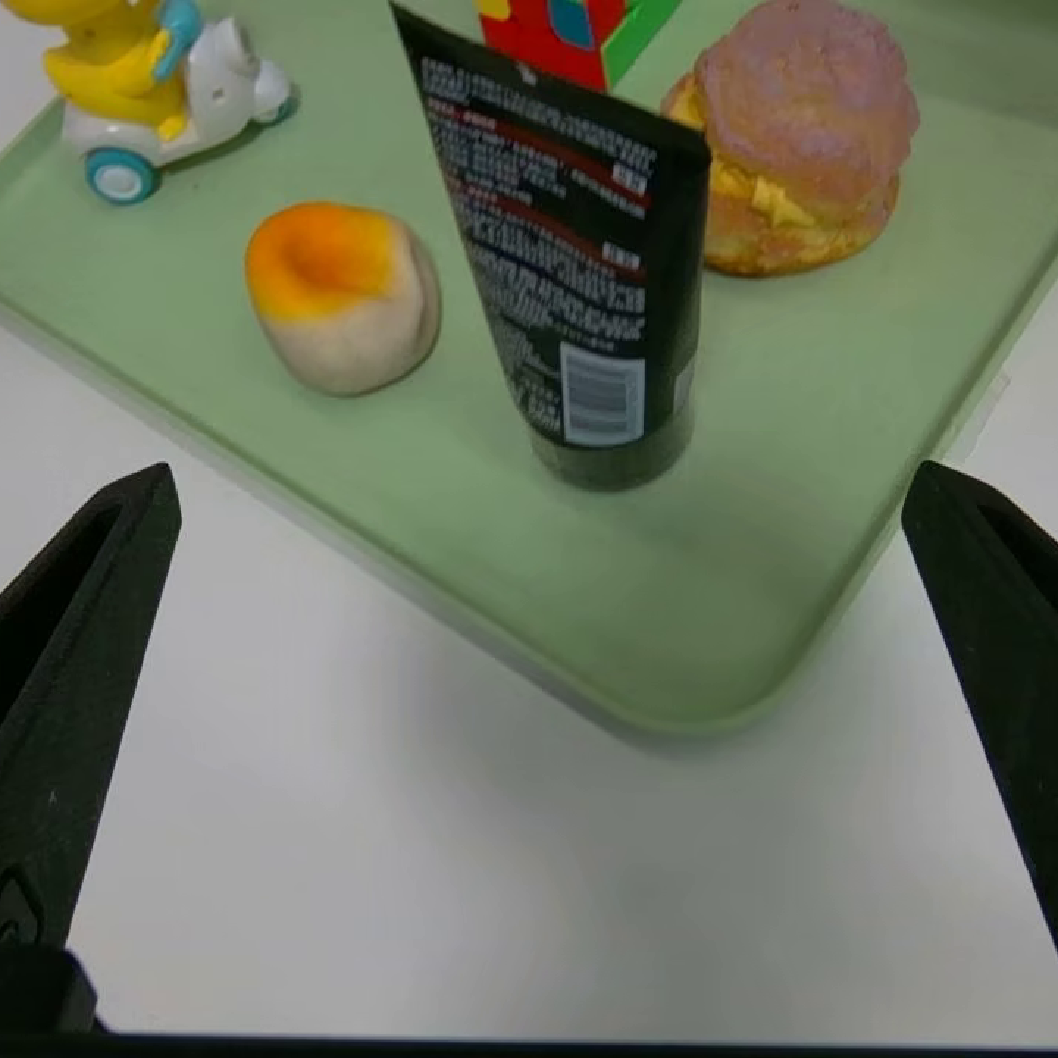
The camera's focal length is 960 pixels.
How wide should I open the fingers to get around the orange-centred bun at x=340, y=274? 5.7 cm wide.
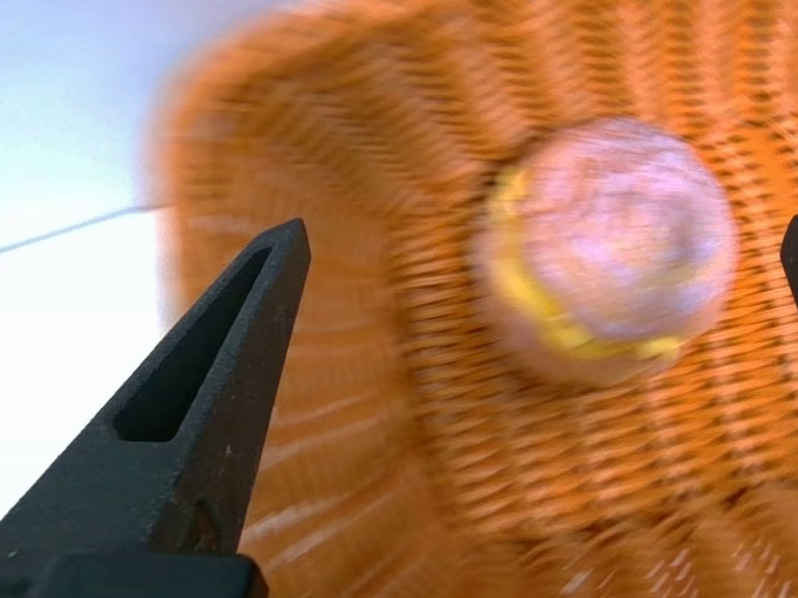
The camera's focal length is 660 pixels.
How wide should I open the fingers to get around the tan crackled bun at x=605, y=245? 7.5 cm wide.
